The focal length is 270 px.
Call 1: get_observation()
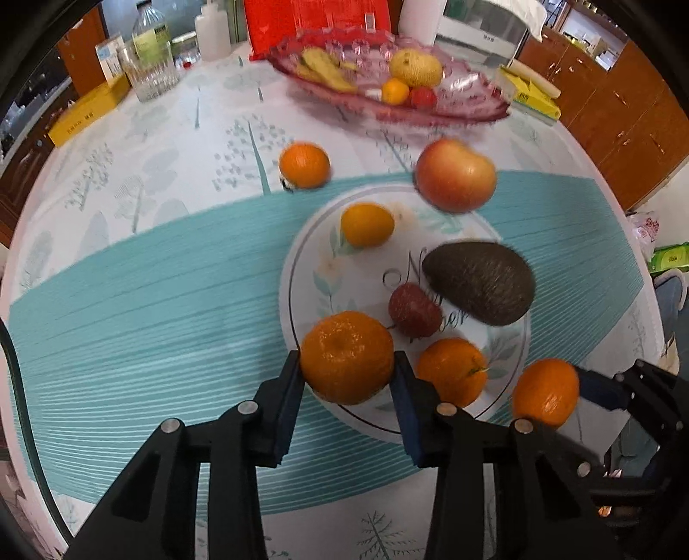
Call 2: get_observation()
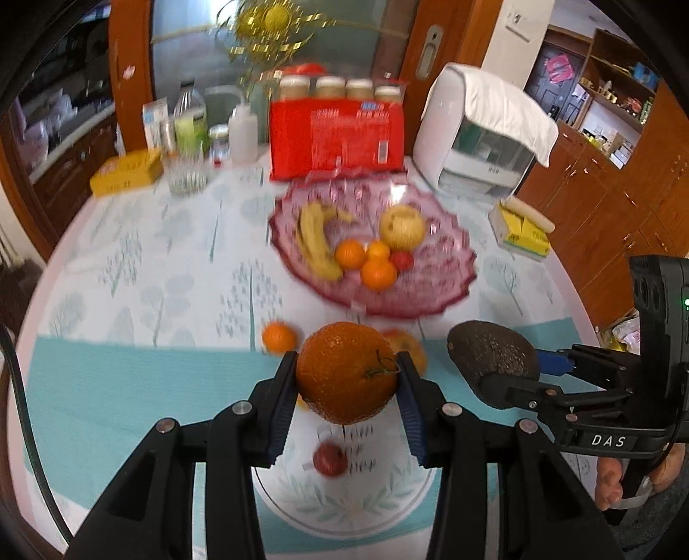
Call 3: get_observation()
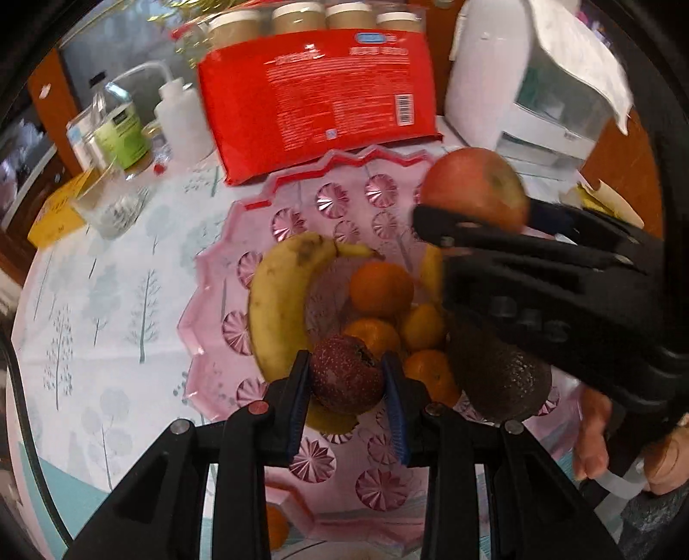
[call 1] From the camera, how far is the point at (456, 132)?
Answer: 26.3 centimeters.
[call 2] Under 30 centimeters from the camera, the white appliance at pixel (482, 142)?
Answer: No.
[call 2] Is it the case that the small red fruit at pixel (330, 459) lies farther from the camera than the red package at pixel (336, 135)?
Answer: No.
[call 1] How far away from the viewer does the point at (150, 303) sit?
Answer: 16.0 centimeters.
